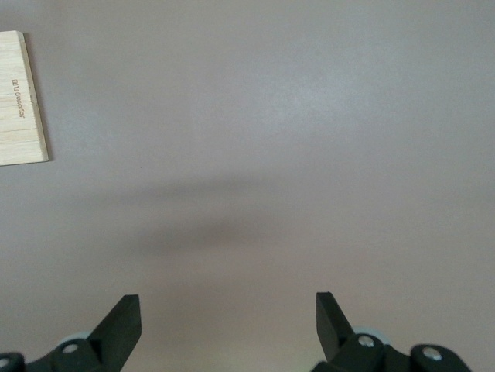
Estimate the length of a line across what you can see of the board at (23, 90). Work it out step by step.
Real span ≈ 22.6 cm
Edge pixels: (23, 39), (23, 163)
Span in pixels = 163 - 39 = 124 px
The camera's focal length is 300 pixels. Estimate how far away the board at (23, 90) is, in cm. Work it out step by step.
Depth = focal length * real span / span in pixels = 300 * 22.6 / 124 = 54.7 cm
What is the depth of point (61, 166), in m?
0.589
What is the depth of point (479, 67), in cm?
52.4
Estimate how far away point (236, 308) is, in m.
0.629
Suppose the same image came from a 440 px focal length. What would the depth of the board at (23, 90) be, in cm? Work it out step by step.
Depth = focal length * real span / span in pixels = 440 * 22.6 / 124 = 80.2 cm
